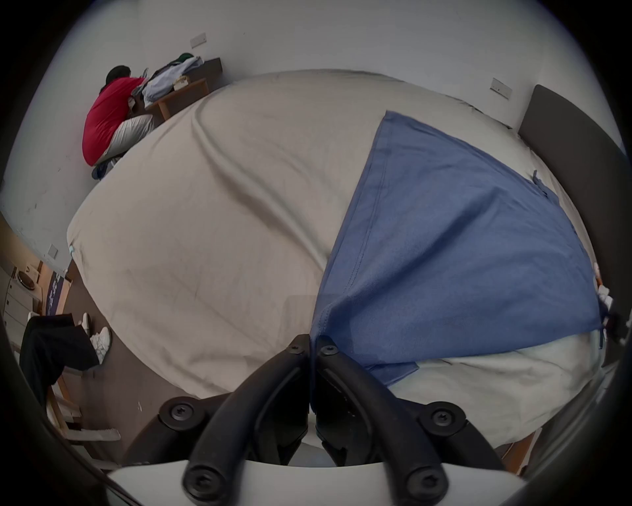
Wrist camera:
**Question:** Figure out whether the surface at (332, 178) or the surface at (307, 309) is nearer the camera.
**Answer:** the surface at (307, 309)

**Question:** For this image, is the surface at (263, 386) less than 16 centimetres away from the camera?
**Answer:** yes

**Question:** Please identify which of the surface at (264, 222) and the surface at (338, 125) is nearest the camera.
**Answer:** the surface at (264, 222)

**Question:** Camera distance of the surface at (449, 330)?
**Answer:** 13.6 centimetres

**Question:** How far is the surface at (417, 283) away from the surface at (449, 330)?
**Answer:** 5.6 centimetres

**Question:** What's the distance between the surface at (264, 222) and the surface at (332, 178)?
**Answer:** 9.2 centimetres

